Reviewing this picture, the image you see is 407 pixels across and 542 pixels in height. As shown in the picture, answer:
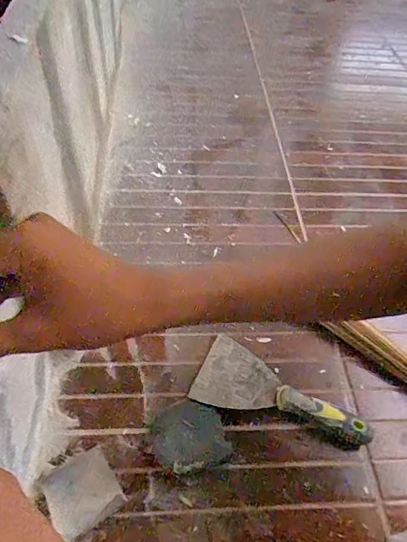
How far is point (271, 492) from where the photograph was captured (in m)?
0.401

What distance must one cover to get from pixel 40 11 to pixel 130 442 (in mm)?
447

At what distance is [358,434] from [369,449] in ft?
0.090

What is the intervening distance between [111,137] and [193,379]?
489 millimetres

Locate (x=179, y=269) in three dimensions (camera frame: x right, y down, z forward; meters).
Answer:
(-0.035, -0.002, 0.571)

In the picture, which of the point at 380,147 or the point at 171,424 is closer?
the point at 171,424

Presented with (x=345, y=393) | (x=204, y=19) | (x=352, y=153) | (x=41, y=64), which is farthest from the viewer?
(x=204, y=19)

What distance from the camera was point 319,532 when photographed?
38.0 centimetres

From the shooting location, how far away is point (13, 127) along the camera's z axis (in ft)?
0.944

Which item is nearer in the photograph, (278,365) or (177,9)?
(278,365)

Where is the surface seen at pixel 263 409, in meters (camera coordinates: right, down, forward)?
(0.067, 0.156, 0.436)

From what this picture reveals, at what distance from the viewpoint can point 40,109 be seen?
1.177ft

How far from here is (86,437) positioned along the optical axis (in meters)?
0.418

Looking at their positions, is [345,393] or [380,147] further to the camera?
[380,147]

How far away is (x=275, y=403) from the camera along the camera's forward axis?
44.1 cm

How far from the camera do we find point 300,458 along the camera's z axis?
42.1 cm

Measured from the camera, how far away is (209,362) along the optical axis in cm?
47.0

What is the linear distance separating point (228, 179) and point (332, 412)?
0.423 meters

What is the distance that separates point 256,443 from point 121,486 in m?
0.147

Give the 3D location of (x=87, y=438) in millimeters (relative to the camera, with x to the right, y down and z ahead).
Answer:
(-125, 181, 418)

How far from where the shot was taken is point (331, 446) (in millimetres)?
427

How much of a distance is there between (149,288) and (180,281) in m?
0.048

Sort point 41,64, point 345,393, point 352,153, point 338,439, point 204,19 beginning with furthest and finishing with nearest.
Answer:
point 204,19 → point 352,153 → point 345,393 → point 338,439 → point 41,64
